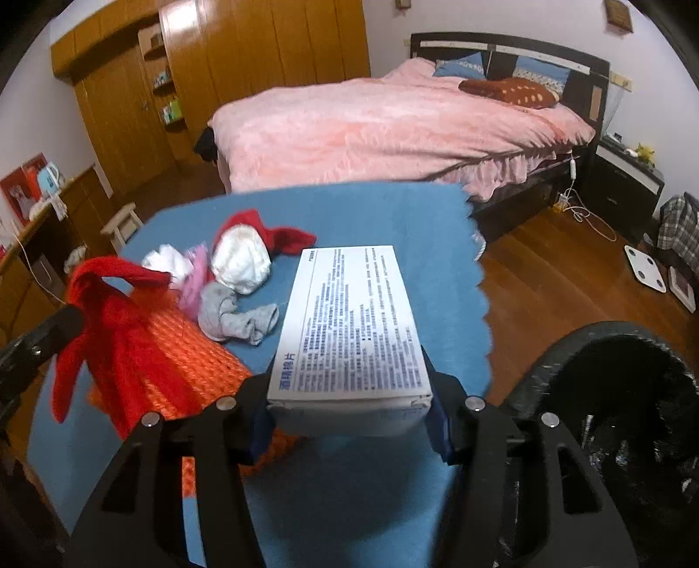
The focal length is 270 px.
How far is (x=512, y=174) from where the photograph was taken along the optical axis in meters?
0.802

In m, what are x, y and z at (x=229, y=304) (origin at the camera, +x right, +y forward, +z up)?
(-0.096, 0.200, -0.016)

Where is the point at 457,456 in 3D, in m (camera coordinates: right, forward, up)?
(0.030, 0.059, -0.048)

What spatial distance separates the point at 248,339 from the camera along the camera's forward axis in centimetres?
19.0

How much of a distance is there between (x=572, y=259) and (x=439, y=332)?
3.753 feet

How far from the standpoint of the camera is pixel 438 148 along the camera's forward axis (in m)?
0.600

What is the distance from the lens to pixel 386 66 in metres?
2.387

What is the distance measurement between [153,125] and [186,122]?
65.6 cm

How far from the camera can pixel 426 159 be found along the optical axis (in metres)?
0.596

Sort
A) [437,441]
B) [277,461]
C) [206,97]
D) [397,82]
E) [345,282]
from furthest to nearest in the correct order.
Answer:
[206,97] → [397,82] → [277,461] → [345,282] → [437,441]

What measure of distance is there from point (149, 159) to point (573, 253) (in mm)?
4051

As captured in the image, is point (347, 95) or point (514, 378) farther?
point (347, 95)

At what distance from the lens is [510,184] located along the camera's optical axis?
2.702 feet

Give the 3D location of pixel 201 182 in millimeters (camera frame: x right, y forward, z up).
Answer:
(-1315, 2002, 905)

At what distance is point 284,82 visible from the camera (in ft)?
7.586

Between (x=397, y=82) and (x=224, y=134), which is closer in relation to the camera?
(x=224, y=134)

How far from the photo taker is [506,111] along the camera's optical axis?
2.523 feet

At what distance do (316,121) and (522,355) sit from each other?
33.92 inches

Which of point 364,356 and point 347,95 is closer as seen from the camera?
point 364,356

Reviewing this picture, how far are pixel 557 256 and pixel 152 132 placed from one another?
3.898 meters

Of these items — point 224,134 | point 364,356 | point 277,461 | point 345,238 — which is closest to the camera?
point 364,356

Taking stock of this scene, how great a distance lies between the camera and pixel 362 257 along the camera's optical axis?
5.66 inches

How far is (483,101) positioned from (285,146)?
91.2 centimetres
